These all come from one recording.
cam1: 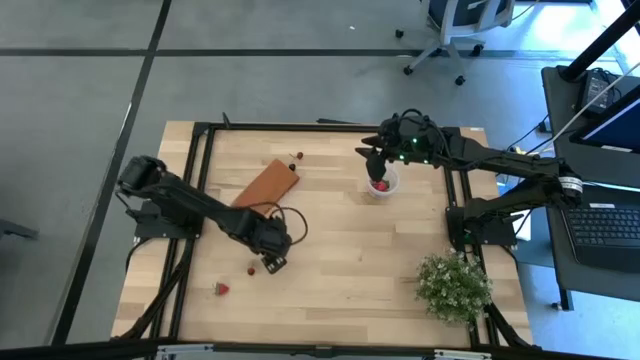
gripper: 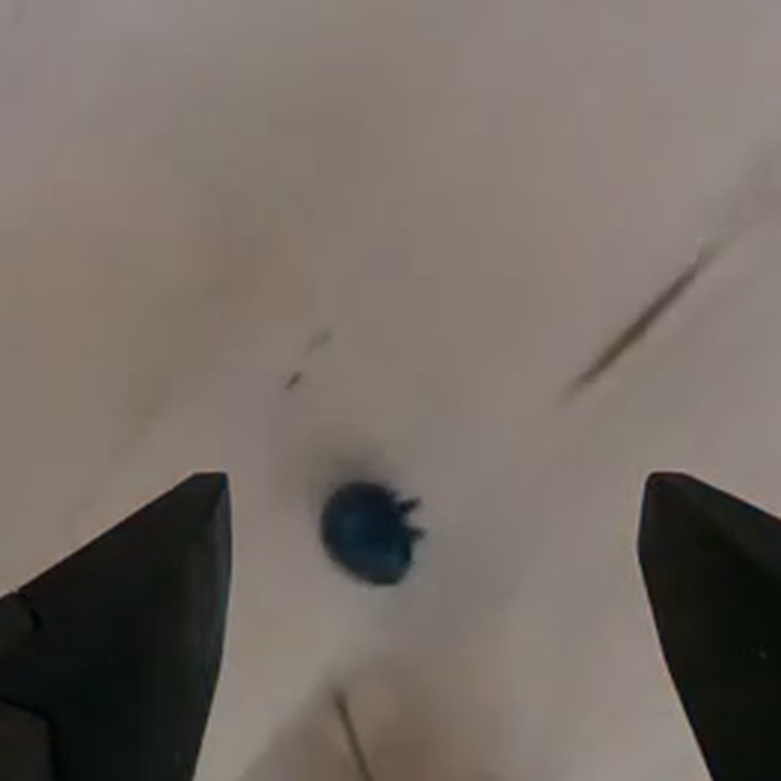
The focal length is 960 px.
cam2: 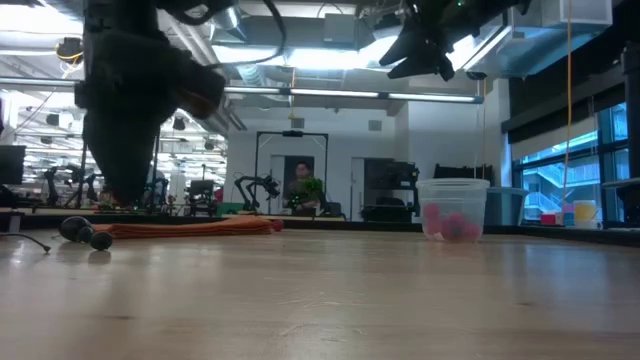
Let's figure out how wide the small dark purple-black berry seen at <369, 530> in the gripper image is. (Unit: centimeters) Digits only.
1.8

